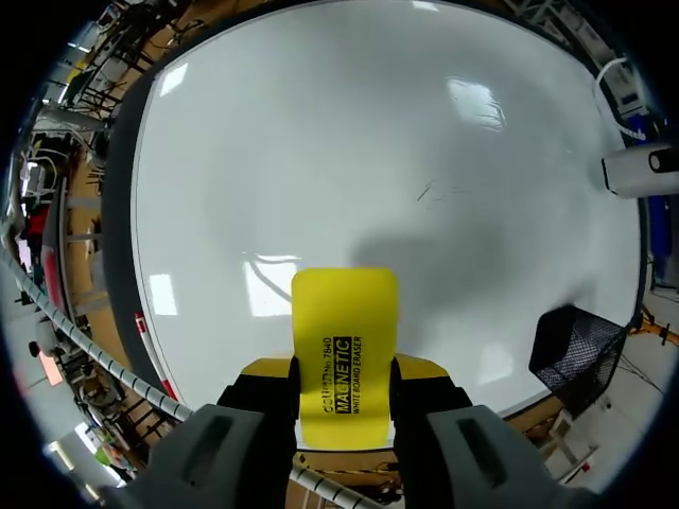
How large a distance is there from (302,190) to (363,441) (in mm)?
177

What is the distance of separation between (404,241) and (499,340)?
14.0 cm

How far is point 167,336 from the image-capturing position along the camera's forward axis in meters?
0.200

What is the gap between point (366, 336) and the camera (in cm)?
9.3

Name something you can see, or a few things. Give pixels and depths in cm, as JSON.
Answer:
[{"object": "yellow eraser", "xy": [344, 319], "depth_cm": 9.4}]

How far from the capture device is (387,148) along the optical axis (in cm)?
16.2

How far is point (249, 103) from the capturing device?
166mm

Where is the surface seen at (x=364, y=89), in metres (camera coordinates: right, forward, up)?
(0.018, 0.158, 0.153)

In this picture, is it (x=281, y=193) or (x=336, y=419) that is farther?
(x=281, y=193)

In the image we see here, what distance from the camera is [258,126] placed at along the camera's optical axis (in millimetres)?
168

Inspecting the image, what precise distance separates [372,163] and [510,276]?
158 millimetres

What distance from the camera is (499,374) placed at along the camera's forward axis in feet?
0.566

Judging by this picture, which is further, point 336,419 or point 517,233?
point 517,233

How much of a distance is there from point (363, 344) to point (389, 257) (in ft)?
0.300

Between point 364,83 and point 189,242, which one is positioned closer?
point 364,83

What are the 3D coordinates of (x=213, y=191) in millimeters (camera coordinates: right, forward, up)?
(-123, 177, 64)

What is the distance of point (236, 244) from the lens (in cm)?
18.0

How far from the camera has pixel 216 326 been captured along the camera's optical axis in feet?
0.623
